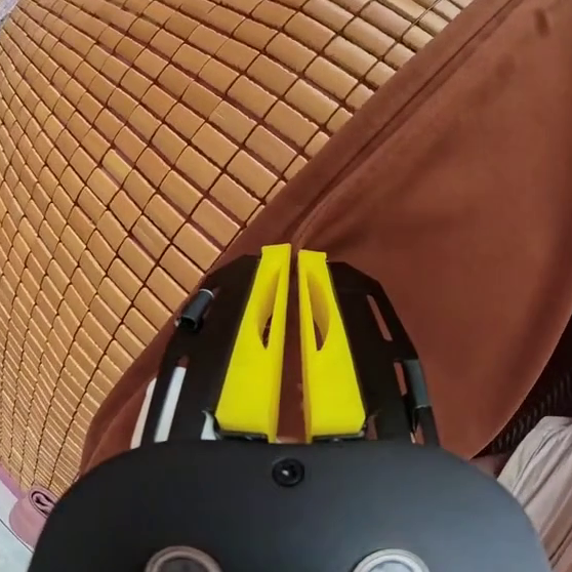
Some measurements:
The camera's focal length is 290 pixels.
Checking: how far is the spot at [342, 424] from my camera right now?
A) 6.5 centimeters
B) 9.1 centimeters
A)
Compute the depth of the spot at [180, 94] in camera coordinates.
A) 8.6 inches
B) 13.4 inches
A)
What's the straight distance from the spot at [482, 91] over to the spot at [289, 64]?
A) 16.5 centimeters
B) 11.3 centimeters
A)
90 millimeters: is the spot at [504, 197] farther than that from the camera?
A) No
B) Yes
B)
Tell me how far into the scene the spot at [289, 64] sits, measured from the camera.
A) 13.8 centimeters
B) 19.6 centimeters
B)
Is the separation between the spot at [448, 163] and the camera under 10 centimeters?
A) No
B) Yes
A)
